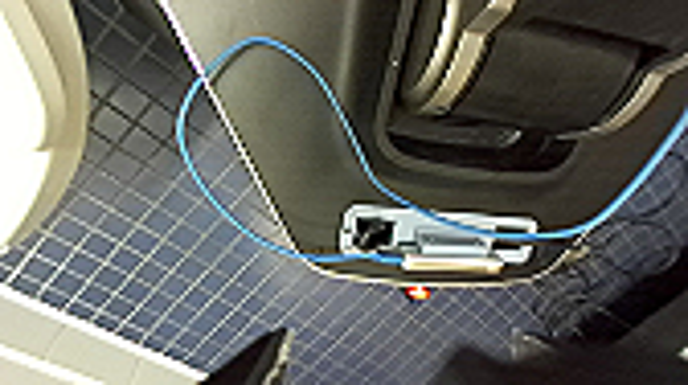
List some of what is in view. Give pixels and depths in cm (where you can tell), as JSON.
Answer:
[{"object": "thin blue cable", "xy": [215, 63]}, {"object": "dark blue floor tiles", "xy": [153, 255], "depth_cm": 67.7}]

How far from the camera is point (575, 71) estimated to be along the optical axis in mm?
253

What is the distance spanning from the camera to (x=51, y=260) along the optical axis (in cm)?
63.7

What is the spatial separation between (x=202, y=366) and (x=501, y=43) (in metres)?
0.827

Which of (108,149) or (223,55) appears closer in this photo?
(223,55)

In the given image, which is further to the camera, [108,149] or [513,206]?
[108,149]

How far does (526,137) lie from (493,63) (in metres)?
0.196

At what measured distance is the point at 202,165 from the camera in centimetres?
62.9

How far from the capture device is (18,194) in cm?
20.8

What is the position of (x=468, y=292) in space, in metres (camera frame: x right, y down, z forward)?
(0.311, 0.216, 0.872)

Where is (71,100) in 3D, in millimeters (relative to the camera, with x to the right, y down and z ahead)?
(-149, -57, 204)

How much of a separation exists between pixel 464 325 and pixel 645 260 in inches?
19.69

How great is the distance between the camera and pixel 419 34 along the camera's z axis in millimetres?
269

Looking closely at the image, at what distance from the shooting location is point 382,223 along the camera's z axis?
0.359 metres

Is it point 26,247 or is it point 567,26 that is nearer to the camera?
point 567,26

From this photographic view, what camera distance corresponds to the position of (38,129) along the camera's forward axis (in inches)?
6.99

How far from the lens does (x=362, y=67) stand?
0.304 meters

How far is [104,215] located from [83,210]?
31 millimetres
